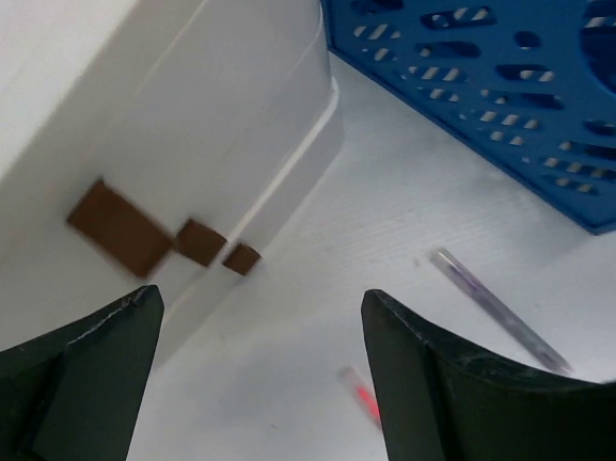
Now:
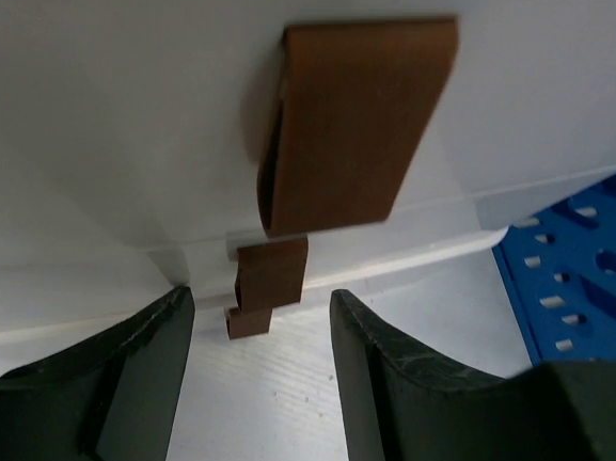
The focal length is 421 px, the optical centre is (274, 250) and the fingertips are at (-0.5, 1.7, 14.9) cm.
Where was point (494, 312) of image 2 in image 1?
[406, 125]
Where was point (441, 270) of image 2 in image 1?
[349, 127]
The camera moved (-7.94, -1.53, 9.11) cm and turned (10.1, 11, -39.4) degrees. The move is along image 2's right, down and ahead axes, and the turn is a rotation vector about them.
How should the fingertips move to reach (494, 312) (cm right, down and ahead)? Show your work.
Match in image 1: (406, 125)
Lens distortion: small
Without the rotation = (406, 125) rotated by (-10.1, -11, 39.4) degrees = (347, 279)
Shift in x = 347 − 494 = -147 px
Pixels from centre = 347 − 274 = 73 px
Depth = (focal length × move right − pixels from centre × move ahead) / shift = (421 × (-7.94) − 73 × 9.11) / (-147) = (-3342.74 − 665.03) / (-147) = -4007.77 / (-147) = 27.3 cm
Right of the camera ≈ 14.5 cm
Down from the camera ≈ 4.0 cm
From the fingertips = (right, down, depth) − fingertips = (14.5, 4.0, 27.3) − (-0.5, 1.7, 14.9) = (15.0, 2.3, 12.4) cm
Between the fingers? no
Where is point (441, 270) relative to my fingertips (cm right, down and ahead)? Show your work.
Match in image 1: (349, 127)
Lens distortion: small
Without the rotation = (349, 127) rotated by (-10.1, -11, 39.4) degrees = (306, 246)
Shift in x = 306 − 441 = -135 px
Pixels from centre = 306 − 274 = 32 px
Depth = (focal length × move right − pixels from centre × move ahead) / shift = (421 × (-7.94) − 32 × 9.11) / (-135) = (-3342.74 − 291.52) / (-135) = -3634.26 / (-135) = 26.9 cm
Right of the camera = (x − centre x) × depth / focal length = (441 − 274) × 26.9 / 421 = 10.7 cm
Down from the camera = (y − centre y) × depth / focal length = (270 − 250) × 26.9 / 421 = 1.3 cm
From the fingertips = (right, down, depth) − fingertips = (10.7, 1.3, 26.9) − (-0.5, 1.7, 14.9) = (11.2, -0.4, 12.0) cm
Between the fingers? no
